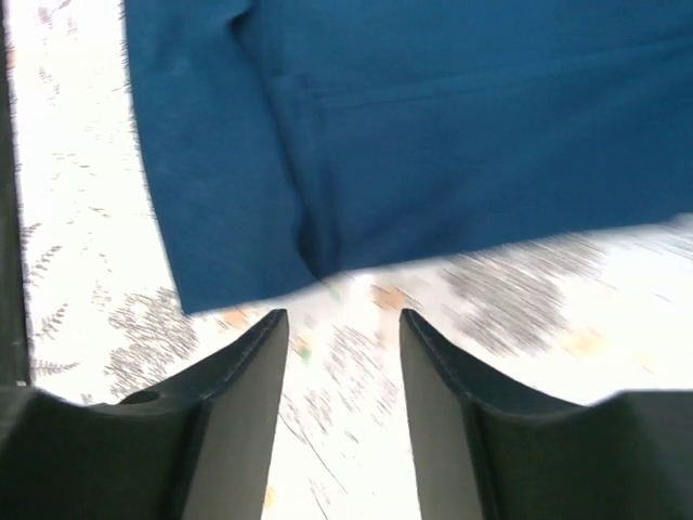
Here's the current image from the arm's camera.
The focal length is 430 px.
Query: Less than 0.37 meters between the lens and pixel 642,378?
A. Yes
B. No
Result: A.
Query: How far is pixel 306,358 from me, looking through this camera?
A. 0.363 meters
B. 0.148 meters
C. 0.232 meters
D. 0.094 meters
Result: C.
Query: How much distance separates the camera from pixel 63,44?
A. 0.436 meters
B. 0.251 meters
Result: B.
